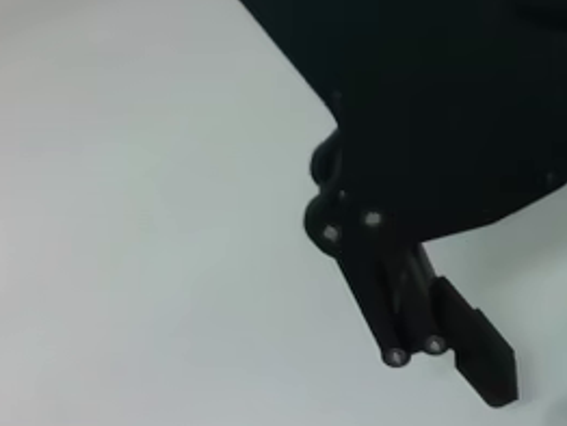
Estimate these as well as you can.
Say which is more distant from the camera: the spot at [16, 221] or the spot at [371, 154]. The spot at [16, 221].
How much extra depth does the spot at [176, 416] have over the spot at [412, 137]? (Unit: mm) 142 mm.
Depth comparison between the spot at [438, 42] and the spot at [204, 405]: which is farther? The spot at [204, 405].
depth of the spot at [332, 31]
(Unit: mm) 239 mm.
